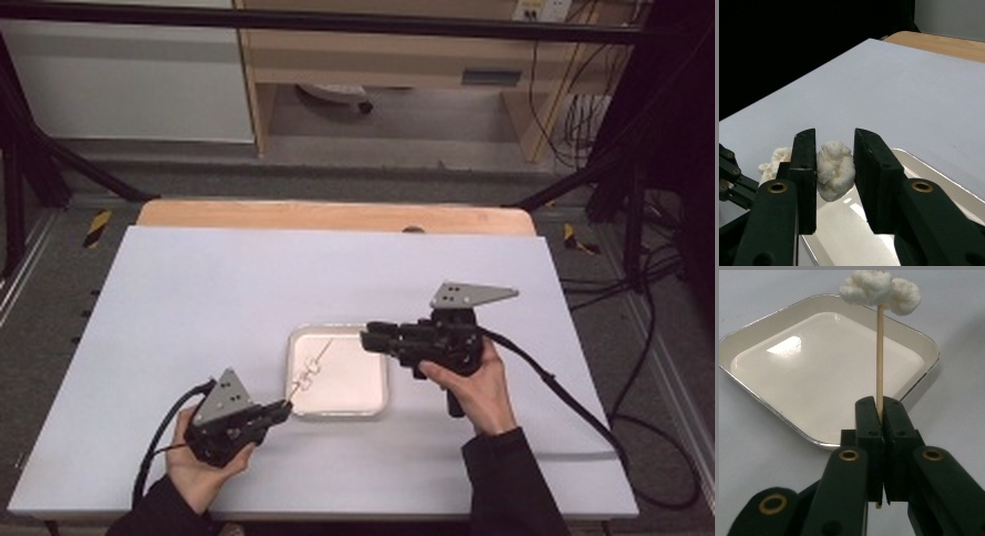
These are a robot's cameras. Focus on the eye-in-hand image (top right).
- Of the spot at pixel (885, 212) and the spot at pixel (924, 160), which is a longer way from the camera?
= spot at pixel (924, 160)
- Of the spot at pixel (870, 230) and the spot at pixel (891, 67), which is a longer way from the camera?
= spot at pixel (891, 67)
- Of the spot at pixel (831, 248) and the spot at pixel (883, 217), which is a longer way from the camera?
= spot at pixel (831, 248)
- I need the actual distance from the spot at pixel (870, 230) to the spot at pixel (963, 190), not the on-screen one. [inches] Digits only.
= 3.7
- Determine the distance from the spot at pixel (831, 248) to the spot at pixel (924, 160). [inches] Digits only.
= 5.8
